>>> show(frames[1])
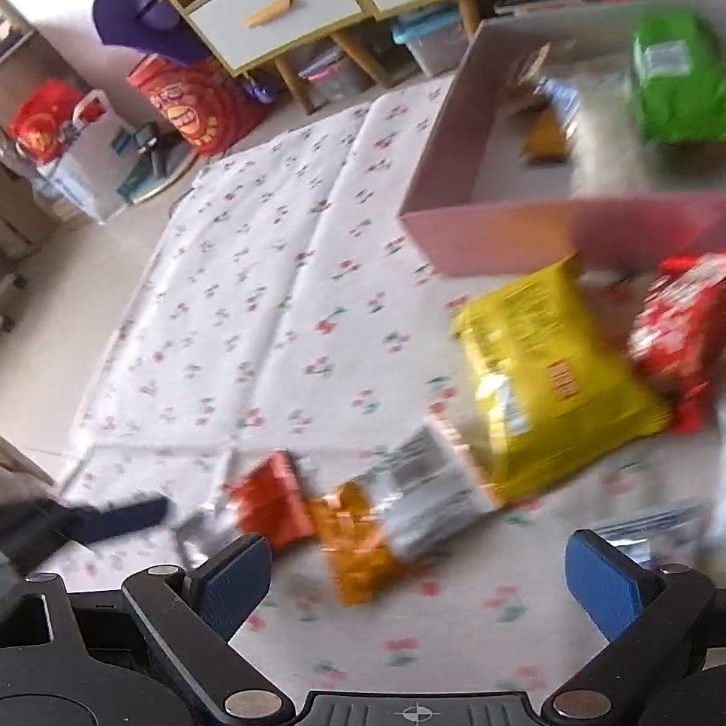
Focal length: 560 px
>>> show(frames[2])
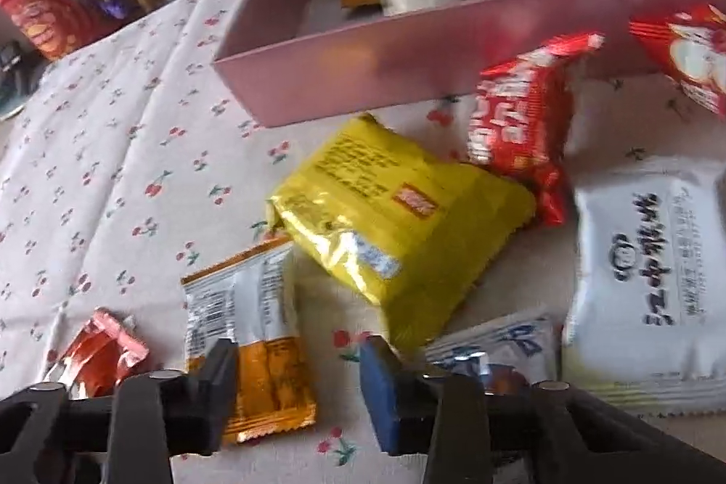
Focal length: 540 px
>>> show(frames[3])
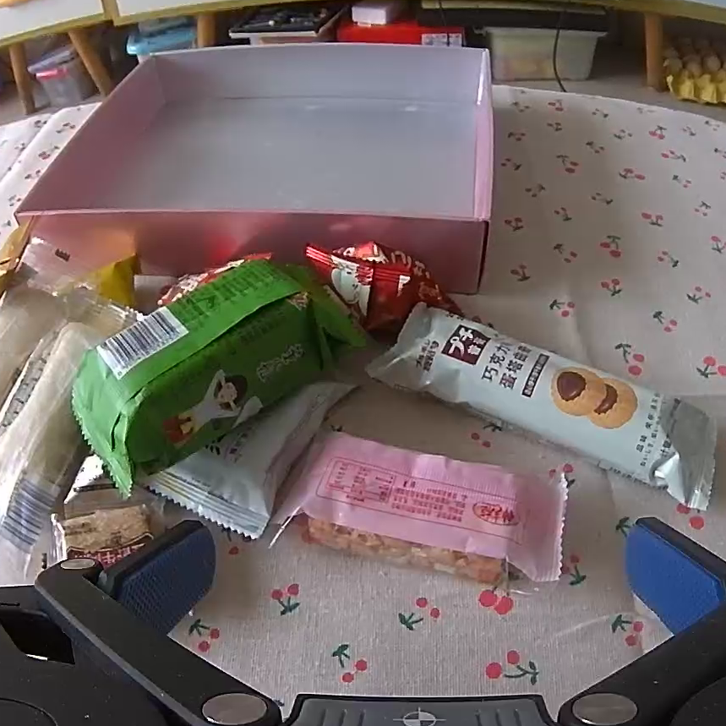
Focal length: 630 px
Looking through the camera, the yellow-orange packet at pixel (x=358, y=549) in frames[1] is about 21.0 centimetres away.
